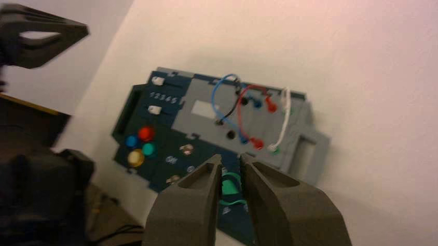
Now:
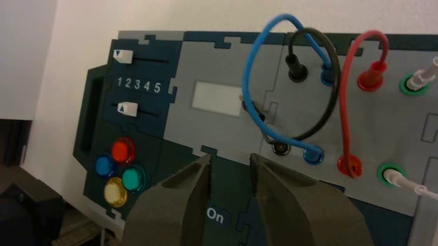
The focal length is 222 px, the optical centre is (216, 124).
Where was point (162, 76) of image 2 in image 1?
[177, 94]
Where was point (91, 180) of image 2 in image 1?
[121, 150]
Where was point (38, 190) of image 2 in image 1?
[81, 154]
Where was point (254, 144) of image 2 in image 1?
[219, 133]
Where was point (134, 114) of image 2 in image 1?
[158, 113]
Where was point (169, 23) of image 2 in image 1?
[186, 66]
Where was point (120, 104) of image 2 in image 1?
[150, 107]
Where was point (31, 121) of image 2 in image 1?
[70, 116]
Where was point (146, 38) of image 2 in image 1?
[172, 73]
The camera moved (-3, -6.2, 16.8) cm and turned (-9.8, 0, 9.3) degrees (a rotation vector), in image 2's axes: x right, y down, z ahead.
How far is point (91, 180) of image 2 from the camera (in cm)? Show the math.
Same point in image 1: (121, 150)
Lens distortion: small
Corrected for the turn = (121, 150) rotated by (9.8, 0, -9.3) degrees = (124, 127)
Parallax in y = 127 - 180 = -53 px
Pixels from centre = 127 - 124 = 3 px
Depth = (focal length * move down - pixels from centre * move ahead) / parallax = (222 * (-6.2) - 3 * 16.8) / (-53) = (-1376.4 - 50.4) / (-53) = -1426.8 / (-53) = 26.9 cm
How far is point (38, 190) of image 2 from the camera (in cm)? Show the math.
Same point in image 1: (81, 154)
Lens distortion: small
Corrected for the turn = (81, 154) rotated by (9.8, 0, -9.3) degrees = (87, 137)
Parallax in y = 137 - 190 = -53 px
Pixels from centre = 137 - 124 = 13 px
Depth = (focal length * move down - pixels from centre * move ahead) / parallax = (222 * (-6.2) - 13 * 16.8) / (-53) = (-1376.4 - 218.4) / (-53) = -1594.8 / (-53) = 30.1 cm
